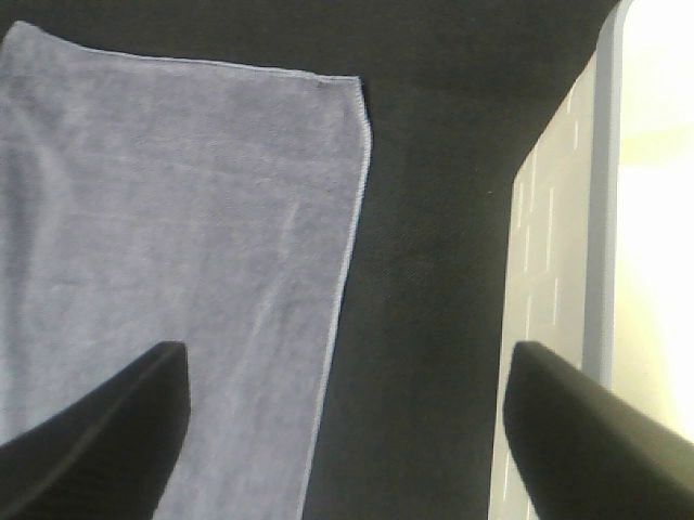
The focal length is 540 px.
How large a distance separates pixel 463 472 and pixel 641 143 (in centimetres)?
27.4

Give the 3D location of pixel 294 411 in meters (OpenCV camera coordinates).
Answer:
(-0.040, 0.129, 0.413)

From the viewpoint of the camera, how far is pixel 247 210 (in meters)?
0.441

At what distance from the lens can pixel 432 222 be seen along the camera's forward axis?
0.438 metres

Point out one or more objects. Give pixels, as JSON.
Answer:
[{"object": "cream bin", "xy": [553, 272]}]

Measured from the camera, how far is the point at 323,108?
45.5cm

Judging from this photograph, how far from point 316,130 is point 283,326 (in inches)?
6.43

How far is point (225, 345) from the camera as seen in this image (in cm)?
42.3

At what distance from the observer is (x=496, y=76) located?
0.458m

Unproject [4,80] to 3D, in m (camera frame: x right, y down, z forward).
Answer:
(-0.291, -0.137, 0.465)

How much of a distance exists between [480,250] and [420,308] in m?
0.067

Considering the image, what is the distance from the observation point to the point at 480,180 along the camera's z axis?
1.454ft

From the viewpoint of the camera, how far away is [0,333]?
1.404ft

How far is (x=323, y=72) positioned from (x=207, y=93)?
100mm

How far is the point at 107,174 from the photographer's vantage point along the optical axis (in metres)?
0.448
